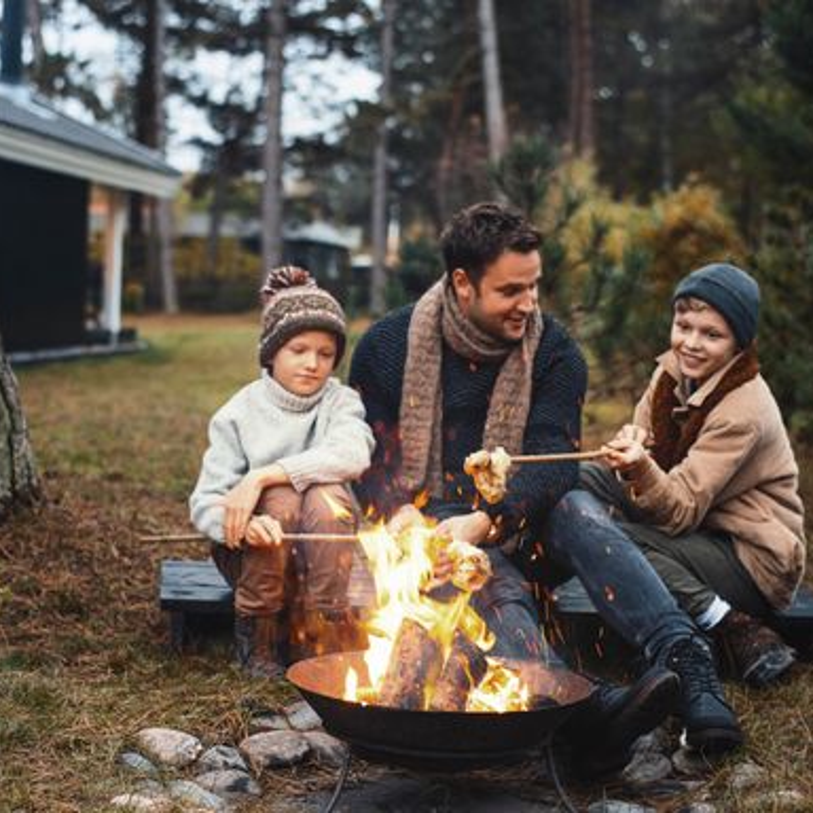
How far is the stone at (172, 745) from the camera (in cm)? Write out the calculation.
Endpoints: (134, 735), (201, 752)
Actual size ≈ 18.7 cm
Size in pixels = sqrt((201 - 134)^2 + (752 - 735)^2) = 69 px
Focal length ≈ 1210 px
Distance = focal length * actual size / size in pixels = 1210 * 18.7 / 69 = 327.9 cm
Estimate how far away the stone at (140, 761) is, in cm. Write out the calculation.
Endpoints: (118, 754), (157, 771)
Actual size ≈ 11.1 cm
Size in pixels = sqrt((157 - 118)^2 + (771 - 754)^2) = 43 px
Distance = focal length * actual size / size in pixels = 1210 * 11.1 / 43 = 312.3 cm
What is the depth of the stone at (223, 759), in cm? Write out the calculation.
Endpoints: (197, 762), (247, 763)
Actual size ≈ 13.4 cm
Size in pixels = sqrt((247 - 197)^2 + (763 - 762)^2) = 50 px
Distance = focal length * actual size / size in pixels = 1210 * 13.4 / 50 = 324.3 cm
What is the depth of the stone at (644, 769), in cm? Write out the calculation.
Endpoints: (622, 777), (672, 763)
Actual size ≈ 14.1 cm
Size in pixels = sqrt((672 - 622)^2 + (777 - 763)^2) = 52 px
Distance = focal length * actual size / size in pixels = 1210 * 14.1 / 52 = 328.1 cm
